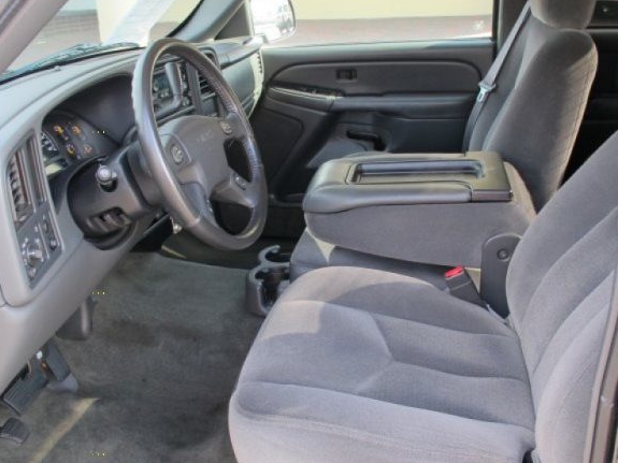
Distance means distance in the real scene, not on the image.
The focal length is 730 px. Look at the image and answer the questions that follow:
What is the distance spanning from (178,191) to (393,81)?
172cm

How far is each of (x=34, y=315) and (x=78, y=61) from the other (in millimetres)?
808

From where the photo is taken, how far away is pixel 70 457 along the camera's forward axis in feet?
6.00

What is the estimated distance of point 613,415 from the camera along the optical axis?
2.81 feet

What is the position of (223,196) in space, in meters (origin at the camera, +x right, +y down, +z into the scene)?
(-0.20, -0.08, 1.68)

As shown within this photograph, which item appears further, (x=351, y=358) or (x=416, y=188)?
(x=416, y=188)

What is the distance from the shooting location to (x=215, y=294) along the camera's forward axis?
2.49 metres

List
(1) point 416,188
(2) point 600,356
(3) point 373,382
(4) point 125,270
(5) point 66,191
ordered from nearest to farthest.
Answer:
1. (2) point 600,356
2. (3) point 373,382
3. (5) point 66,191
4. (1) point 416,188
5. (4) point 125,270

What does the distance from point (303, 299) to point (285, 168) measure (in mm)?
1496

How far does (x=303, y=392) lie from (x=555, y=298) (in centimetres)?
45

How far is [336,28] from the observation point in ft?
13.2

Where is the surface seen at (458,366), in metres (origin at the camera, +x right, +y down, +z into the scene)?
(0.27, 0.25, 1.33)

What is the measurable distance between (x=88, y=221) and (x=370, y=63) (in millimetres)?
1664

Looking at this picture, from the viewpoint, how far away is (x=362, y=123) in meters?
2.92

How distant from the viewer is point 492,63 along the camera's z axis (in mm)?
2648

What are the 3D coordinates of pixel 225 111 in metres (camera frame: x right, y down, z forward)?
(-0.20, -0.29, 1.78)

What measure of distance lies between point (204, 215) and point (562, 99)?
39.0 inches

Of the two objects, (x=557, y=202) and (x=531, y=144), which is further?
(x=531, y=144)

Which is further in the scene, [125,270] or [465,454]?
[125,270]

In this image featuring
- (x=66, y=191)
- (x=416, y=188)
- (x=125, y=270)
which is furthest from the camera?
(x=125, y=270)

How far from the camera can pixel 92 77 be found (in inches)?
66.1

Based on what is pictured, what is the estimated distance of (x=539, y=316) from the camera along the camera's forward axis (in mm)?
1271

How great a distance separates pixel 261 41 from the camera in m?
2.83
